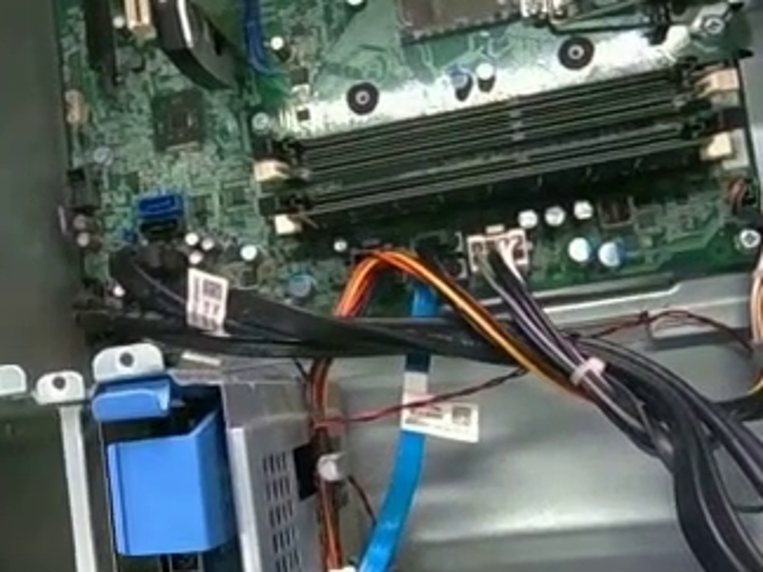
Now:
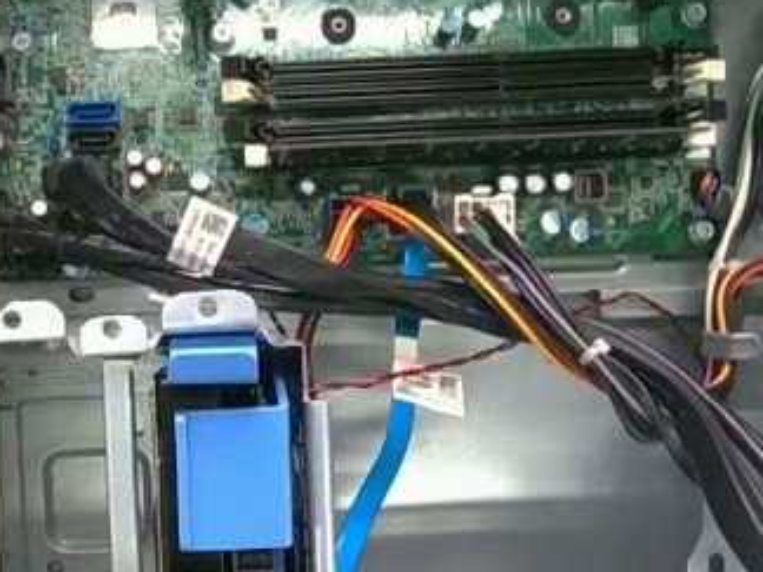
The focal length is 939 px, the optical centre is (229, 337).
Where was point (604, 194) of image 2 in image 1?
[632, 216]
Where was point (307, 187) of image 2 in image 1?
[339, 245]
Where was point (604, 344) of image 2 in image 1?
[597, 363]
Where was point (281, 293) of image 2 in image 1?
[287, 342]
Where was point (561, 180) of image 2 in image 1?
[581, 208]
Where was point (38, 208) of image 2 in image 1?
[118, 291]
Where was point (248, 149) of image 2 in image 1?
[278, 219]
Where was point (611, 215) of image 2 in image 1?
[647, 236]
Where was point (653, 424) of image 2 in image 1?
[649, 437]
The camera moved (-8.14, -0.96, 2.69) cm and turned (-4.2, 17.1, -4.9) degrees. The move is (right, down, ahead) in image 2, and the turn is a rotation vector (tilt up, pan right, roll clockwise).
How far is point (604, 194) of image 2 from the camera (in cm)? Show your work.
Same point in image 1: (632, 216)
Lens distortion: small
With the camera's turn undone = (632, 216) rotated by (4.2, -17.1, 4.9) degrees = (343, 178)
Shift in x = 343 - 604 = -261 px
Pixels from centre = 343 - 229 = 114 px
Depth = (focal length · move right - pixels from centre · move ahead) / shift = (939 · (-8.14) - 114 · 2.69) / (-261) = (-7643.46 - 306.66) / (-261) = -7950.12 / (-261) = 30.5 cm
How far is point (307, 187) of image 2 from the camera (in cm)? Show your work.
Same point in image 1: (339, 245)
Lens distortion: small
With the camera's turn undone = (339, 245) rotated by (4.2, -17.1, 4.9) degrees = (67, 171)
Shift in x = 67 - 307 = -240 px
Pixels from centre = 67 - 229 = -162 px
Depth = (focal length · move right - pixels from centre · move ahead) / shift = (939 · (-8.14) - (-162) · 2.69) / (-240) = (-7643.46 - (-435.78)) / (-240) = -7207.68 / (-240) = 30.0 cm
